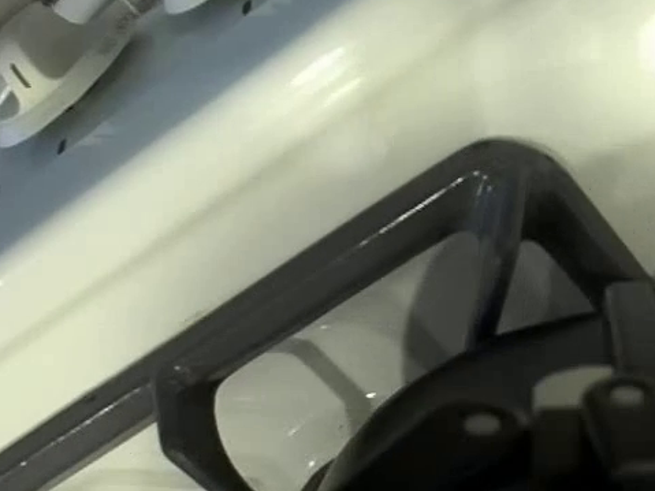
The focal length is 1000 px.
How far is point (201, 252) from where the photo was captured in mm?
297

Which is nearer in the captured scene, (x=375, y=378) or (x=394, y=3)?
(x=394, y=3)

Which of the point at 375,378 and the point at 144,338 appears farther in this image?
the point at 375,378

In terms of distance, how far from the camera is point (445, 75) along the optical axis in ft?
0.839

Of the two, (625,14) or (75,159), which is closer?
(625,14)

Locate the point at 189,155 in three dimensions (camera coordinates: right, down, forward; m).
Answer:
(-0.035, -0.024, 0.280)

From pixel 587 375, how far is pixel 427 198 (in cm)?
13.6

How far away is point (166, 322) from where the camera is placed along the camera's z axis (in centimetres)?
31.3

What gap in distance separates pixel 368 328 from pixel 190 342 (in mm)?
58

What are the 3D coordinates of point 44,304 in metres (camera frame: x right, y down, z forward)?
(-0.079, 0.017, 0.314)

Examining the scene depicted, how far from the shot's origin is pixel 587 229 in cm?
26.9

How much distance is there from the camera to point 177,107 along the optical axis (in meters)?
0.288

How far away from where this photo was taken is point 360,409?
13.99 inches

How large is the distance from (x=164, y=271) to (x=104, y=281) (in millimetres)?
18

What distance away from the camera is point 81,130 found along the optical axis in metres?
0.332

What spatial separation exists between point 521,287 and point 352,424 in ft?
0.318

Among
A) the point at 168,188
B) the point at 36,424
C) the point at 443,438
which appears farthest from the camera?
the point at 36,424

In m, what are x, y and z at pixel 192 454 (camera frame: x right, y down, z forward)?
(-0.037, 0.060, 0.304)

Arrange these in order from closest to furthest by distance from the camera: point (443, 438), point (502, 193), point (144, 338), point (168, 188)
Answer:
point (443, 438) < point (502, 193) < point (168, 188) < point (144, 338)

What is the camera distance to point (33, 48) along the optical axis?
1.097 ft

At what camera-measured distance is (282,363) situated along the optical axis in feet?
1.143

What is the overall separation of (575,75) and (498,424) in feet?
0.499
